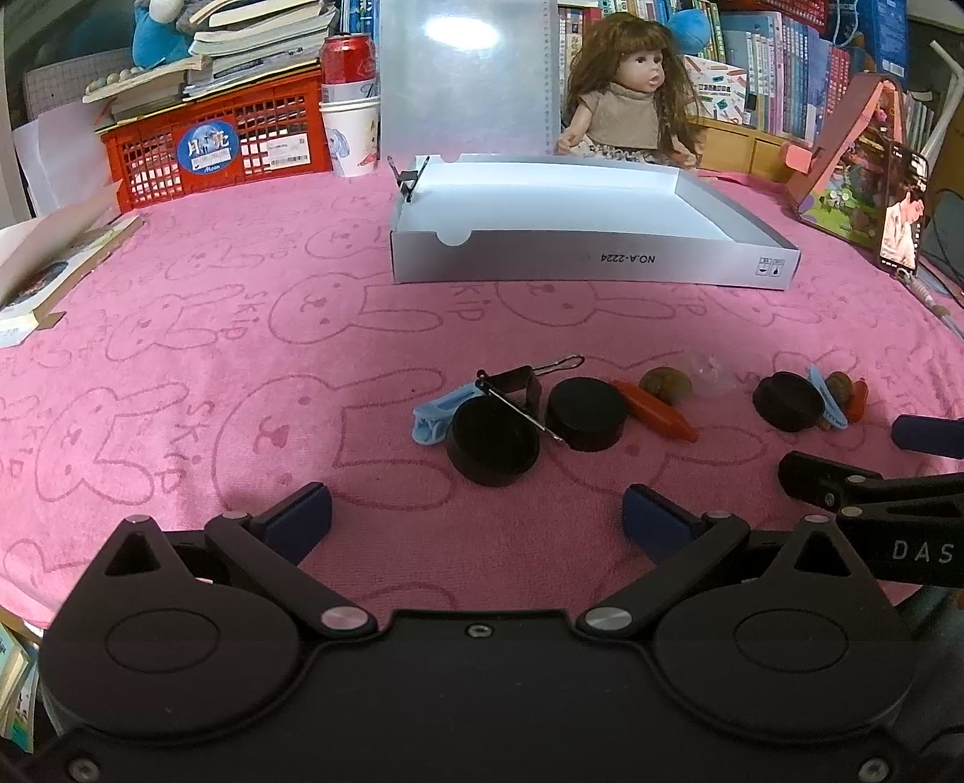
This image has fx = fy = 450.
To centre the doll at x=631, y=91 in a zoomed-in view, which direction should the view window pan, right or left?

Right.

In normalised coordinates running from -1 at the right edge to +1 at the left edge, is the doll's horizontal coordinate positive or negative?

Negative.

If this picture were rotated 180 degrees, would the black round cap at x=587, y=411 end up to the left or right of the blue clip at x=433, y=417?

Left.

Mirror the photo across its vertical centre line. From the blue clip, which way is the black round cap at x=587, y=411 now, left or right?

Left.

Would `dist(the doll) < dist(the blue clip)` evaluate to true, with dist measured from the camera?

No.

